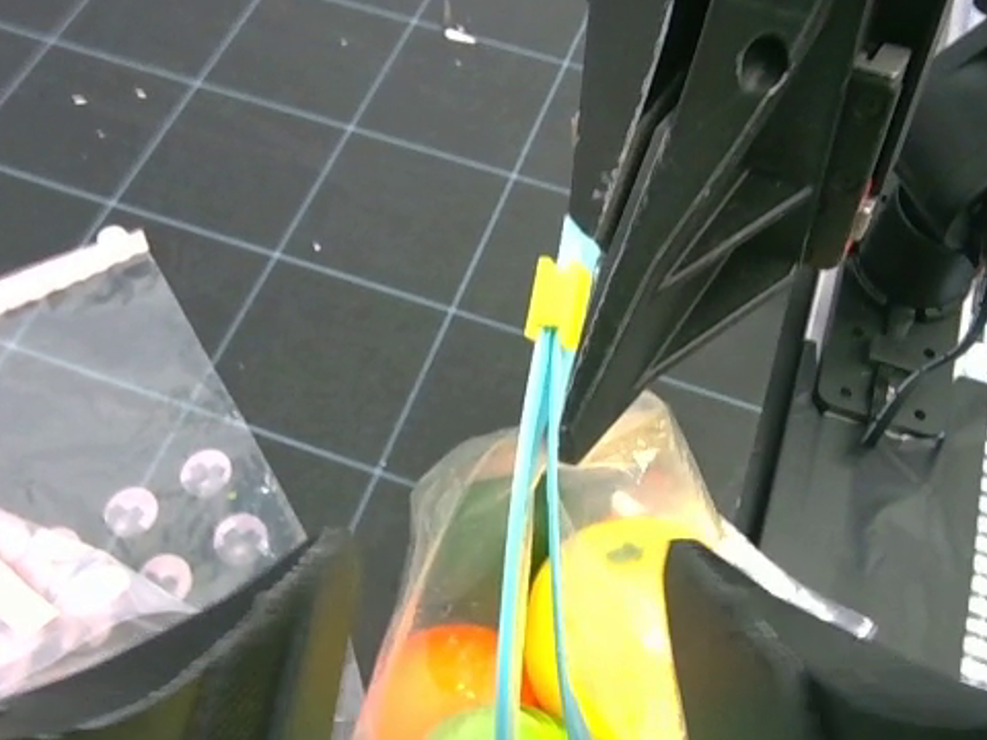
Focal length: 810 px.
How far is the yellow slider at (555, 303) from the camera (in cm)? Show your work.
True size ≈ 1.1 cm
Edges: (531, 299), (586, 309)
Size in pixels = √((586 − 531)² + (309 − 299)²) = 56 px
Distance = focal length × true size / size in pixels = 810 × 1.1 / 56 = 15.9 cm
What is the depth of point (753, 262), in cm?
18.9
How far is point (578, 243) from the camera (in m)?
0.156
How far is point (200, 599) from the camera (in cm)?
38.2
